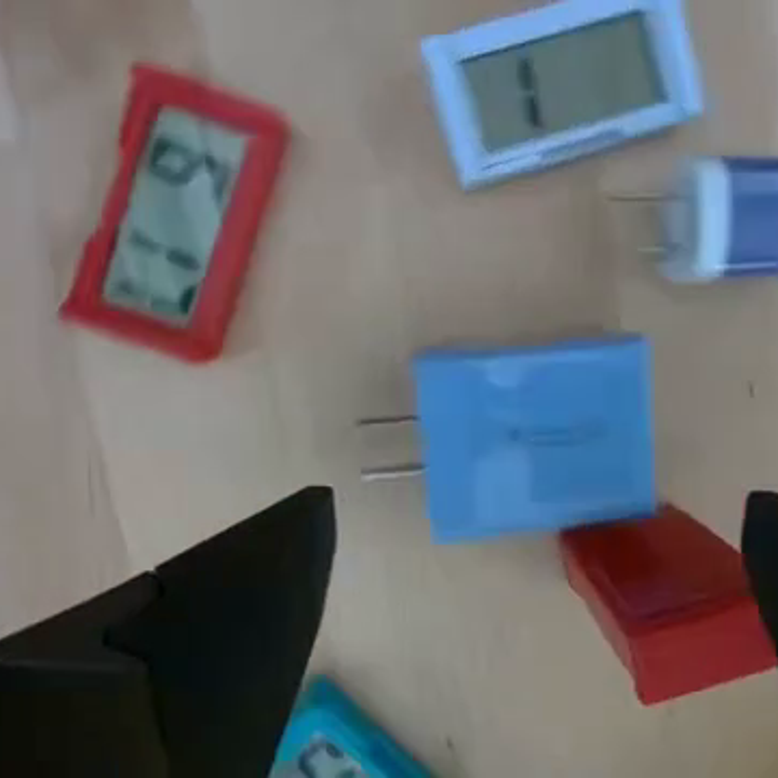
[request] Calling sorted(objects, key=lambda o: o.y) on pixel coordinates with y pointing down, which is first, the dark blue plug or the light blue plug block at (528, 433)?
[a] the light blue plug block [b] the dark blue plug
[reply] [b] the dark blue plug
[request] To crop this photo so the light blue plug block at (528, 433) is cut out but the dark blue plug stays in, which side should be trimmed: right or left?
[a] left [b] right
[reply] [a] left
[request] To grab the dark blue plug, should the operator jog the gripper to the left or right, as seen in the camera image?
[a] right [b] left
[reply] [a] right
[request] Which way would a fan aimed from the red block at (668, 606) at the light blue plug block at (528, 433) push the air, right or left as seen by the camera?
[a] right [b] left
[reply] [b] left
